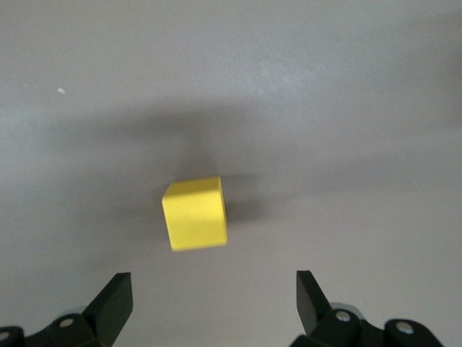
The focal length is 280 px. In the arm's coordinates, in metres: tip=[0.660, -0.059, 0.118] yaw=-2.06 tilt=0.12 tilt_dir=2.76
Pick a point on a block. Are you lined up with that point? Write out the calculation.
Block: at (195, 212)
Going straight down, the gripper lands at: (218, 224)
Offset right in the picture ≈ -0.019 m
Offset up in the picture ≈ 0.010 m
Picture right, in the arm's axes = (cos(yaw), sin(yaw)) = (cos(-2.06), sin(-2.06)) = (-0.470, -0.883)
Picture up, in the arm's axes = (-sin(yaw), cos(yaw)) = (0.883, -0.470)
Move = offset right × picture right + offset up × picture up = -0.019 × (-0.470, -0.883) + 0.010 × (0.883, -0.470) = (0.018, 0.012) m
Goal = tip + move = (0.660, -0.059) + (0.018, 0.012) = (0.678, -0.047) m
Distance to move = √(0.018² + 0.012²) = 0.022 m
Lined up (within 0.02 m)? 0.022 ≥ 0.02, so no
